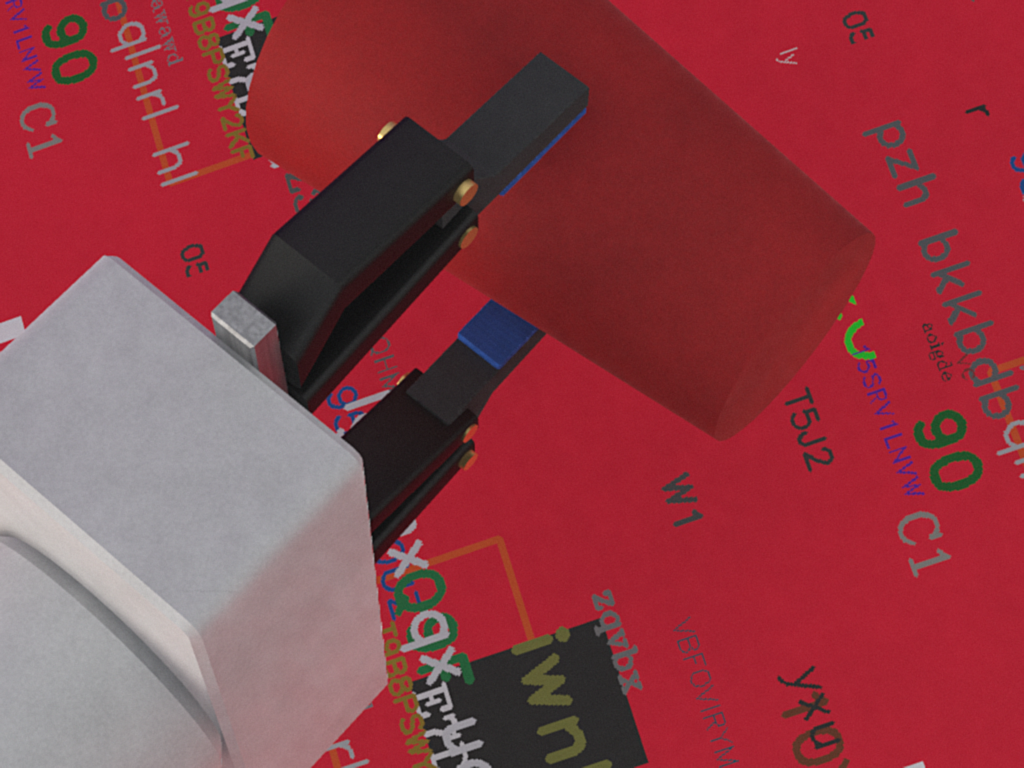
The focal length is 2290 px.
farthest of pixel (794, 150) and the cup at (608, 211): pixel (794, 150)
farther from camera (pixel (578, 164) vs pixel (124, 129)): pixel (124, 129)
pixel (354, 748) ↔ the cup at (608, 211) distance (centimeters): 18.0
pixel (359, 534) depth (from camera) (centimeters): 38.4
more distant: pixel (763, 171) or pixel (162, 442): pixel (763, 171)
